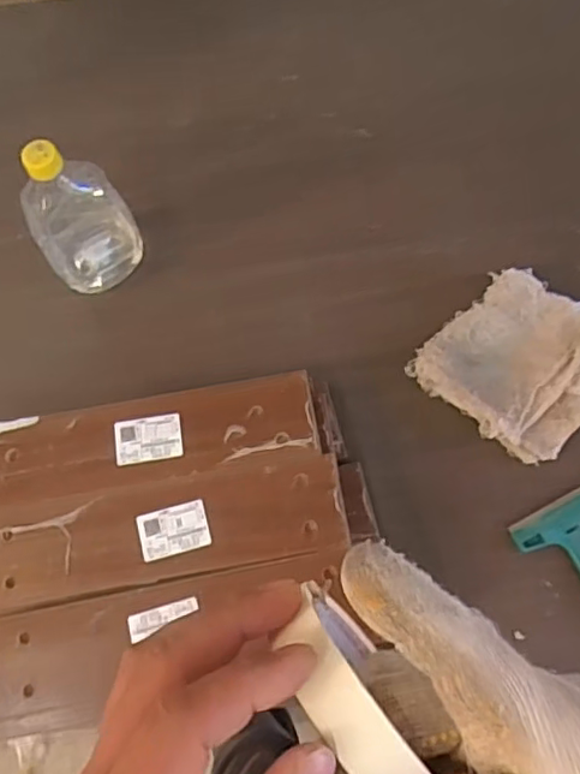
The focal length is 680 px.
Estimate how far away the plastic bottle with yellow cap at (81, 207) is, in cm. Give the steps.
Opposite edges: (27, 143), (121, 283)
True size ≈ 16.7 cm
Size in the image = √((121 − 27)² + (283 − 143)²) = 169 px
Distance from the camera = focal length × true size ÷ size in the image = 680 × 16.7 ÷ 169 = 67.2 cm
